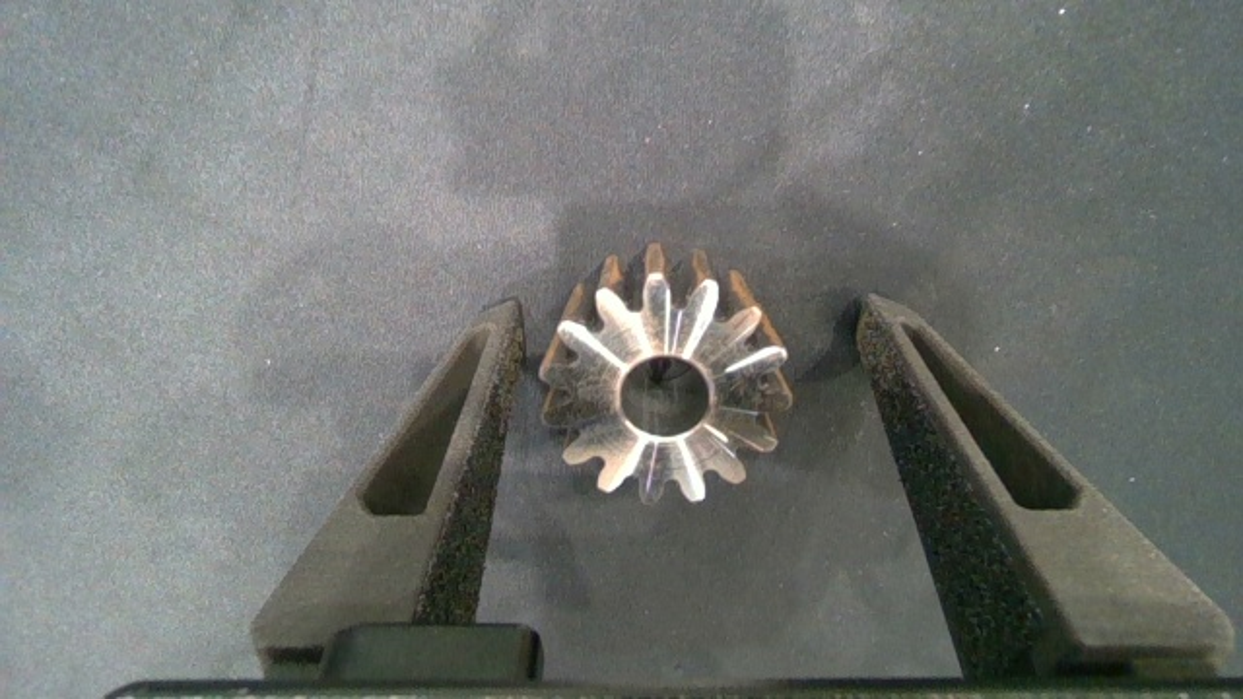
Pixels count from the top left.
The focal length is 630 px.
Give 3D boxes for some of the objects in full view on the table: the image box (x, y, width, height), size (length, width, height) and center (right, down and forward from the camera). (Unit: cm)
- silver metal gear: [540, 245, 252, 258], [4.0, 3.9, 2.5], [0.8, 0.2, 11.5] cm

